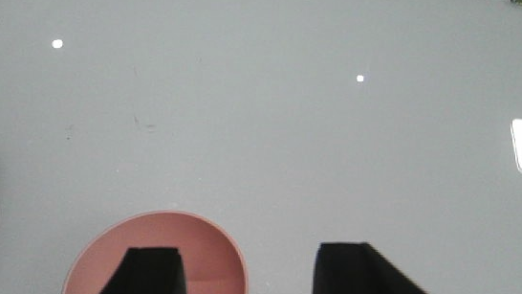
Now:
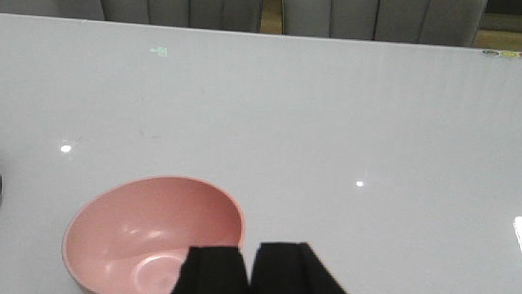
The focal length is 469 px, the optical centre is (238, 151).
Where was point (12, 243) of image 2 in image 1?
[10, 269]
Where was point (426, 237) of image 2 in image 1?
[431, 261]
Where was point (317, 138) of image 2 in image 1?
[324, 127]
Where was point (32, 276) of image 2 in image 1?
out of view
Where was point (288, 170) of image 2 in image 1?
[291, 172]
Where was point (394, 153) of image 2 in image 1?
[404, 148]
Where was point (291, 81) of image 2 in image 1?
[297, 44]
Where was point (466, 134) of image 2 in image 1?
[483, 122]
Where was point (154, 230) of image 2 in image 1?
hidden
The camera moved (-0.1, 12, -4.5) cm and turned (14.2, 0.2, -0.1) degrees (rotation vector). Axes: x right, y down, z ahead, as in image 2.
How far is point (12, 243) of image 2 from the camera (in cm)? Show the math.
In image 1: (10, 269)
Lens distortion: small
With the camera's turn undone = (10, 269) rotated by (-14.2, -0.2, 0.1) degrees = (-16, 404)
Shift in y = 404 - 243 = 161 px
Pixels from centre = 404 - 151 = 253 px
Depth = (focal length * move down - pixels from centre * move ahead) / shift = (469 * 12 - 253 * (-4.5)) / 161 = (5628 - (-1138.5)) / 161 = 6766.5 / 161 = 42.0 cm
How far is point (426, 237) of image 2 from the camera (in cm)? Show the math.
In image 1: (431, 261)
Lens distortion: small
With the camera's turn undone = (431, 261) rotated by (-14.2, -0.2, 0.1) degrees = (447, 394)
Shift in y = 394 - 237 = 157 px
Pixels from centre = 394 - 151 = 243 px
Depth = (focal length * move down - pixels from centre * move ahead) / shift = (469 * 12 - 243 * (-4.5)) / 157 = (5628 - (-1093.5)) / 157 = 6721.5 / 157 = 42.8 cm
